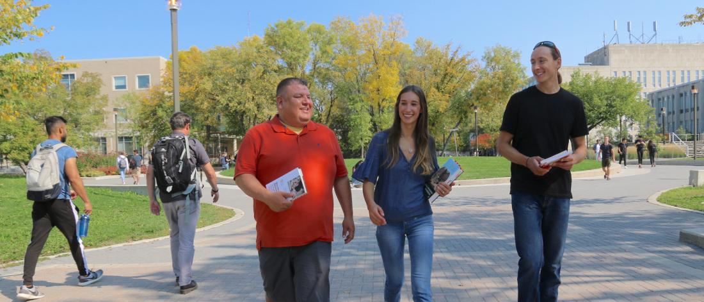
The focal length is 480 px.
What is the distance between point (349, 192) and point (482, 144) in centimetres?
6544

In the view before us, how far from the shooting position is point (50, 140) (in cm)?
497

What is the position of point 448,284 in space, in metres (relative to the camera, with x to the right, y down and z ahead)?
(1.00, 1.37, 4.99)

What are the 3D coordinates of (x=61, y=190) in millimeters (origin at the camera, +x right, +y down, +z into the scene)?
(-2950, 396, 4918)

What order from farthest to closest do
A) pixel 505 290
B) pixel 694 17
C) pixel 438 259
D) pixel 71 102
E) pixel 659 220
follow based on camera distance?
pixel 71 102
pixel 694 17
pixel 659 220
pixel 438 259
pixel 505 290

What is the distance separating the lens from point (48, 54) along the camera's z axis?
124 feet

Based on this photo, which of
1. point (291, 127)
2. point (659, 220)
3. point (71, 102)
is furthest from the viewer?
point (71, 102)

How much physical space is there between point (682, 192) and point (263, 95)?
30.5 m

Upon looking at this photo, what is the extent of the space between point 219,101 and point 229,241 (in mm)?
32149

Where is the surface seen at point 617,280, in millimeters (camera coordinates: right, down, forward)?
(2714, 1319, 4949)

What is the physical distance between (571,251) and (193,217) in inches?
188

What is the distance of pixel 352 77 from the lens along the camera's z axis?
3909 centimetres

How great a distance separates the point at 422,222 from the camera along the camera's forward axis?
3348 mm

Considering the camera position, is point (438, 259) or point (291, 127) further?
point (438, 259)

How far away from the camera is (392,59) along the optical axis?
139ft

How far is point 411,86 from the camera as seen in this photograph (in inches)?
138

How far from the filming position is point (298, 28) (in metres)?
43.4

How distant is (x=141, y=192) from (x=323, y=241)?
15285 millimetres

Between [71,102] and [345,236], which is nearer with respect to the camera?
[345,236]

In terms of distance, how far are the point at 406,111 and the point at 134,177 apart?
24.0 m

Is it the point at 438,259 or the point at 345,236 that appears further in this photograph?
the point at 438,259

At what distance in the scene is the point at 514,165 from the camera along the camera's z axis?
138 inches

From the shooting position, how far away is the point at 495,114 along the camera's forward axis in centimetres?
5188
